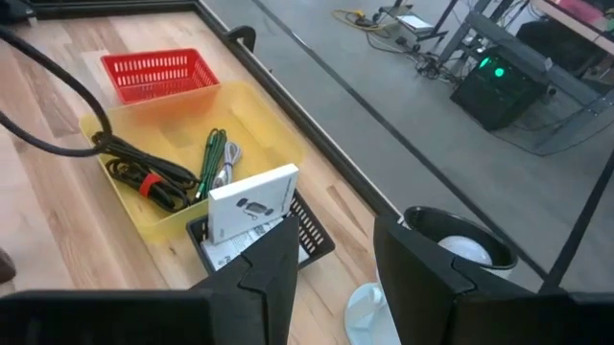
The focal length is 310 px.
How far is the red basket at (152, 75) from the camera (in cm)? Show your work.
Actual size ≈ 15.2 cm
Edges: (112, 80), (204, 60)
Size in pixels = √((204 − 112)² + (80 − 60)²) = 94 px
Depth = focal length × actual size / size in pixels = 310 × 15.2 / 94 = 50.1 cm
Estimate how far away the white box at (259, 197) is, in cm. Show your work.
Actual size ≈ 11.8 cm
Edges: (209, 219), (295, 182)
Size in pixels = √((295 − 209)² + (219 − 182)²) = 94 px
Depth = focal length × actual size / size in pixels = 310 × 11.8 / 94 = 38.9 cm
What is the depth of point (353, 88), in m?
2.37
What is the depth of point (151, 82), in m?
0.54
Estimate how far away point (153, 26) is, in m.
0.65
